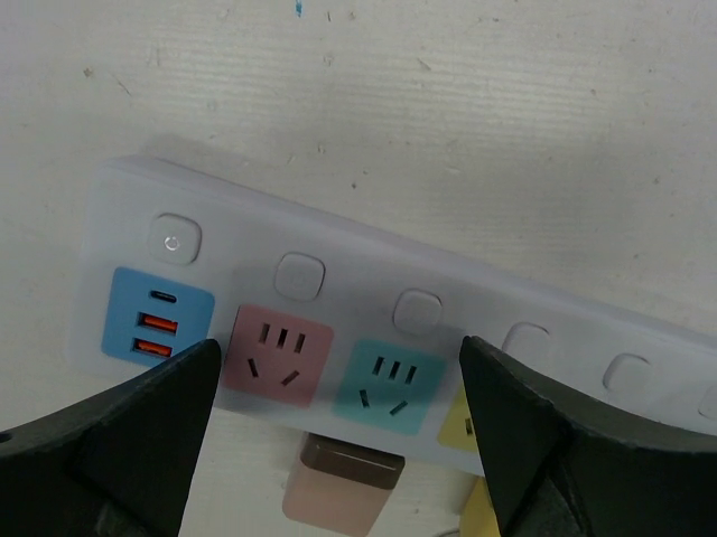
depth at the surface at (24, 341):
17.9 centimetres
the surface at (117, 57) range from camera:
15.0 centimetres
3D dist the surface at (24, 341) to the surface at (33, 457):
14.8 centimetres
point-to-point distance the surface at (620, 385)–the surface at (504, 370):
8.1 centimetres
distance from the surface at (117, 57) to the surface at (158, 75):
1.5 centimetres
